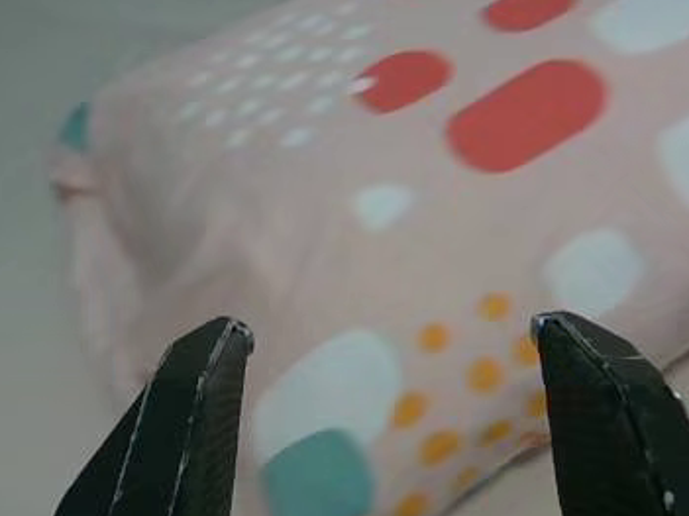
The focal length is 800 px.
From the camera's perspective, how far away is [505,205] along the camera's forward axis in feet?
1.118

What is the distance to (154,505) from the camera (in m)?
0.072

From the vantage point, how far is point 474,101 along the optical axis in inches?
14.70

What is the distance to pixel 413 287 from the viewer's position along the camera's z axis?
33.1cm

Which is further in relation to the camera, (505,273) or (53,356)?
(53,356)

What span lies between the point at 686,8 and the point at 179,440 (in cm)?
37.1

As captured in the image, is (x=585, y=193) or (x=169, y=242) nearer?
(x=585, y=193)

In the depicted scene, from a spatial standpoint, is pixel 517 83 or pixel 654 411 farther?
pixel 517 83

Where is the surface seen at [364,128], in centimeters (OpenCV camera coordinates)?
(1.0, -6.2, 38.1)

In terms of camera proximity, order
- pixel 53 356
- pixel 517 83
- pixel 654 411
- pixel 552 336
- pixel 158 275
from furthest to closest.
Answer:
pixel 53 356 → pixel 158 275 → pixel 517 83 → pixel 552 336 → pixel 654 411

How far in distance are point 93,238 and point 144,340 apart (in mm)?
146

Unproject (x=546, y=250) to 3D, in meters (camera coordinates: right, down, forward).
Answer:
(0.084, -0.003, 0.330)

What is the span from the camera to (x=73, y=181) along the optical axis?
1.805 ft

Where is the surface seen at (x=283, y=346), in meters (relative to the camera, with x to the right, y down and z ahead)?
(-0.026, 0.038, 0.341)

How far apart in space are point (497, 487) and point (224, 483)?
0.318m

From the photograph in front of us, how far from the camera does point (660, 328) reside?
13.10 inches

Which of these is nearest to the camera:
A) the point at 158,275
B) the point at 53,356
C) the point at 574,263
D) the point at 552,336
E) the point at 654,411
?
the point at 654,411

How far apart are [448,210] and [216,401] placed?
0.262m

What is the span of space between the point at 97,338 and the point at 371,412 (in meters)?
0.240

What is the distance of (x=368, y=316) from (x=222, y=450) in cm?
23.6

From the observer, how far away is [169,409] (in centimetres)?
8.2

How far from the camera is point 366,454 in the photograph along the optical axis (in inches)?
12.54

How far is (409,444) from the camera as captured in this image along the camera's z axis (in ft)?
1.041
